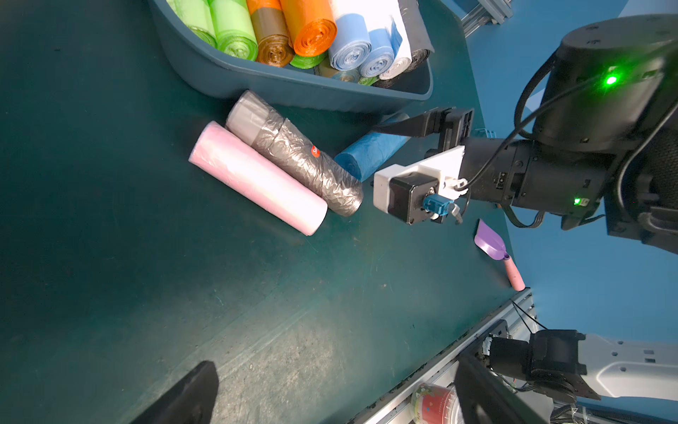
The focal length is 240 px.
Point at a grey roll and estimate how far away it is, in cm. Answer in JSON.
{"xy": [304, 162], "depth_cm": 23.4}
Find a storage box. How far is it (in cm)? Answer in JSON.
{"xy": [293, 92], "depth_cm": 23.6}
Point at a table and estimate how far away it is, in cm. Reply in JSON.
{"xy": [111, 294], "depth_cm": 17.1}
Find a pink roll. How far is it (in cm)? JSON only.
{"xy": [256, 177], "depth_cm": 20.9}
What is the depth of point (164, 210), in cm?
19.6
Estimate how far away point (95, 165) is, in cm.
17.6
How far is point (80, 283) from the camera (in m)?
0.163
